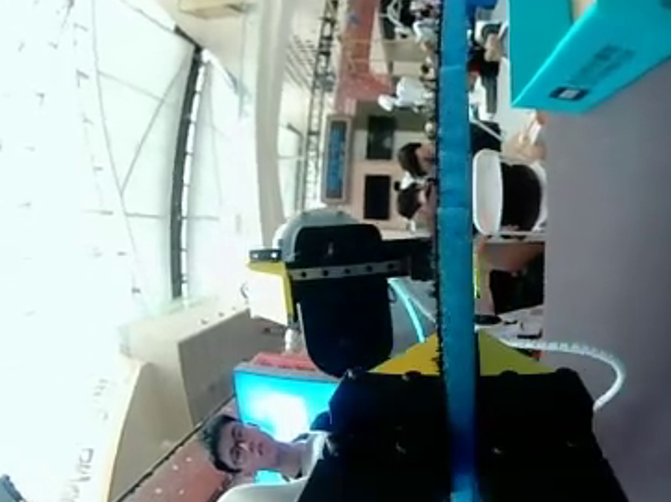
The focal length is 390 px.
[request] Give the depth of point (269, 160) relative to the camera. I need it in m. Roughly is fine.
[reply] 7.8
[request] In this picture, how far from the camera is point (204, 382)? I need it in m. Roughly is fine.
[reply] 7.4
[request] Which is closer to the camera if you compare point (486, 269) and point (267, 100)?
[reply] point (486, 269)
